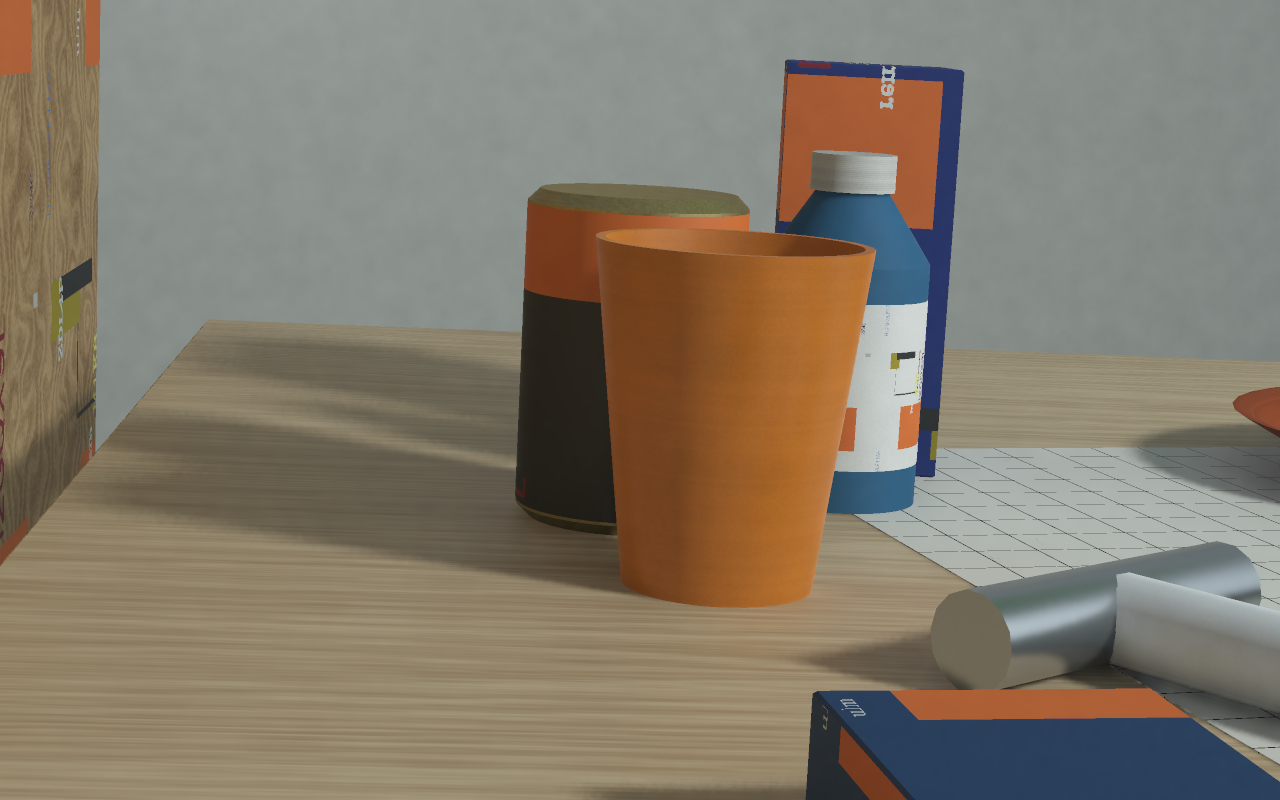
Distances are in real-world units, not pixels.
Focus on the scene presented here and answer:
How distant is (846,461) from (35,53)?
44.2cm

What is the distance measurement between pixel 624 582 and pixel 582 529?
6.9 centimetres

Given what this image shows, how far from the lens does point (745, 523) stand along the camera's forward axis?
0.636m

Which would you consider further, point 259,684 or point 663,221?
point 663,221

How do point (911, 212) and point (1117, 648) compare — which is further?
point (911, 212)

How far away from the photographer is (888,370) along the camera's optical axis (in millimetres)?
772

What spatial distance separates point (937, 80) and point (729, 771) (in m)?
0.394

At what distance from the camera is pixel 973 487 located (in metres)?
0.836

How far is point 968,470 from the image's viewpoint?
2.851 ft

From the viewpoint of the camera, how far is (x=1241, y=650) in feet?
1.827

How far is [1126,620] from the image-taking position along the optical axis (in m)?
0.583

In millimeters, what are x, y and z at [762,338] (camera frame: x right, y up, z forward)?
(34, 17, 621)

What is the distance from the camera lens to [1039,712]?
0.452m

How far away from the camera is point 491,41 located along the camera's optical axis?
3.799 meters

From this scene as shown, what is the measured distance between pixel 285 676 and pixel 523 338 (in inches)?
8.41

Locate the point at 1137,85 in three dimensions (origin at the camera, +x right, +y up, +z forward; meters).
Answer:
(0.949, 0.600, 4.250)

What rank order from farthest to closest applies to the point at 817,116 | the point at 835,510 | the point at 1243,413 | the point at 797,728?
the point at 1243,413 > the point at 817,116 > the point at 835,510 > the point at 797,728
